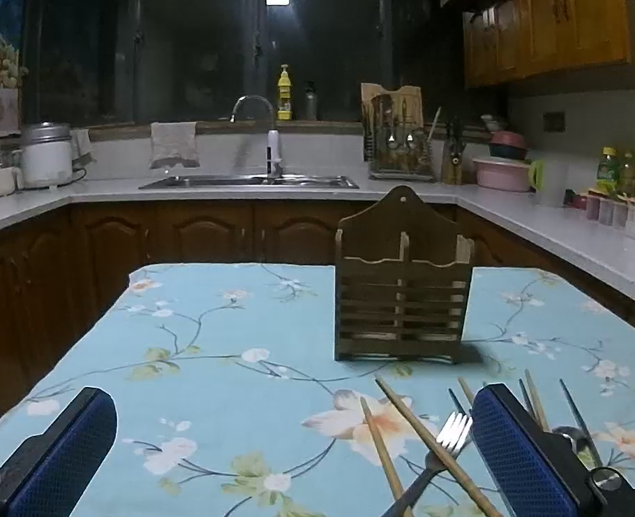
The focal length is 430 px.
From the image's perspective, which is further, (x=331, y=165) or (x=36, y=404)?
(x=331, y=165)

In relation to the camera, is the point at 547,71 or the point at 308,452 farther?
the point at 547,71

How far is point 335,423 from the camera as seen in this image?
0.357m

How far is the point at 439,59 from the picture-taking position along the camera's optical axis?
1.994m

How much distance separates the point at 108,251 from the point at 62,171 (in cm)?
56.1

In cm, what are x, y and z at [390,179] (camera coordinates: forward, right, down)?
(183.5, 31.8, -34.0)

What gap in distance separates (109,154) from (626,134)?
2.236 metres

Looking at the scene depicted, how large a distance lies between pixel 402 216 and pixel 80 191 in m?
1.505

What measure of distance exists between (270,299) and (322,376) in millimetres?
224

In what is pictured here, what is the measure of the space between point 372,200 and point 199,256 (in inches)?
25.27

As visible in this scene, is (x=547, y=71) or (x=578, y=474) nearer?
(x=578, y=474)

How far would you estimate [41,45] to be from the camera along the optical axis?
1864 millimetres

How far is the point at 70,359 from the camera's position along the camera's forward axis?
42.2 cm

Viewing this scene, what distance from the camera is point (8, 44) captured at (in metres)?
1.667

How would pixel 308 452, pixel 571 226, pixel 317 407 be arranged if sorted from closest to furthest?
1. pixel 308 452
2. pixel 317 407
3. pixel 571 226

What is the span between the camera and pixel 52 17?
1831 millimetres

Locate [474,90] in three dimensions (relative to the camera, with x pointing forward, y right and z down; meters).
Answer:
(2.029, 0.828, -0.874)

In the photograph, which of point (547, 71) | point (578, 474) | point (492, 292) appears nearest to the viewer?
point (578, 474)

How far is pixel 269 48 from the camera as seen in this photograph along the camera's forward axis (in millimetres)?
1974

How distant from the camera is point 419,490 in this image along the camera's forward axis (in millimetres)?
274

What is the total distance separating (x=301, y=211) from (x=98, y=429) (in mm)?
1401

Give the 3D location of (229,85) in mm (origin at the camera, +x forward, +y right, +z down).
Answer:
(2011, -434, -870)

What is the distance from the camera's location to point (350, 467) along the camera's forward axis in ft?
0.994
